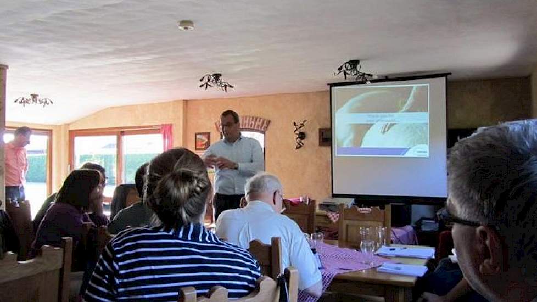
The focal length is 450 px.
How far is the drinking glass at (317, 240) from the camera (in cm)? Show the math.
Endpoints: (315, 232), (315, 249)
Actual size ≈ 11.6 cm
Apparent size = 249 - 232 = 17 px
Depth = focal length * actual size / apparent size = 450 * 11.6 / 17 = 307.1 cm
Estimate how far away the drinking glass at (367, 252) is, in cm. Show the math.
Endpoints: (367, 240), (367, 264)
Actual size ≈ 14.5 cm
Apparent size = 264 - 240 = 24 px
Depth = focal length * actual size / apparent size = 450 * 14.5 / 24 = 271.9 cm
